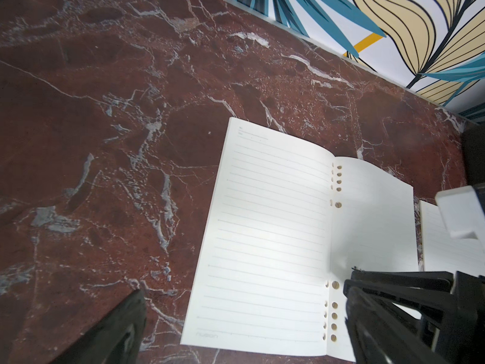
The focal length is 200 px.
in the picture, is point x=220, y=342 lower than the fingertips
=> Yes.
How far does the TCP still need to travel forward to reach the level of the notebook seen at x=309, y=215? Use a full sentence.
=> The axial distance from the jaws to the notebook seen at x=309, y=215 is 13.6 centimetres.
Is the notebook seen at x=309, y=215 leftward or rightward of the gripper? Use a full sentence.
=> For alignment with the notebook seen at x=309, y=215, the direction of travel is right.
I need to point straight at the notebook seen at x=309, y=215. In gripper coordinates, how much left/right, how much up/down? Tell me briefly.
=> Move the gripper 7.6 centimetres right and 5.5 centimetres down.
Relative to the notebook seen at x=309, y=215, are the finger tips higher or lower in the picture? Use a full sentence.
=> In the picture, the finger tips appear lower than the notebook seen at x=309, y=215.
